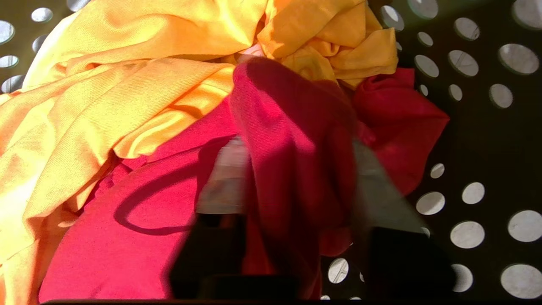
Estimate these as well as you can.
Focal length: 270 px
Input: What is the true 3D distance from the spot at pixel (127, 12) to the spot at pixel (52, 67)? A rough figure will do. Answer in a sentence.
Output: The segment joining the spot at pixel (127, 12) and the spot at pixel (52, 67) has a length of 2 inches.
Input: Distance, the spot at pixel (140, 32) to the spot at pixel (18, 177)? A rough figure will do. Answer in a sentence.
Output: The straight-line distance between the spot at pixel (140, 32) and the spot at pixel (18, 177) is 4 inches.
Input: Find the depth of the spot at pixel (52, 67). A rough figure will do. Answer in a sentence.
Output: Along the camera's viewing axis, the spot at pixel (52, 67) is 6 inches out.
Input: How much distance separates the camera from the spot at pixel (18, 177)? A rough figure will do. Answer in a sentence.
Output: Relative to the camera, the spot at pixel (18, 177) sits at a depth of 6 inches.
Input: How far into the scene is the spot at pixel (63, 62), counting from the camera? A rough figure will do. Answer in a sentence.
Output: The depth of the spot at pixel (63, 62) is 6 inches.
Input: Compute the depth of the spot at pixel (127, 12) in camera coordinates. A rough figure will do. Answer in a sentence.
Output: The z-distance from the camera to the spot at pixel (127, 12) is 6 inches.
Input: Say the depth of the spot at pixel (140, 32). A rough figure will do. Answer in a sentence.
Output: In this image, the depth of the spot at pixel (140, 32) is roughly 6 inches.
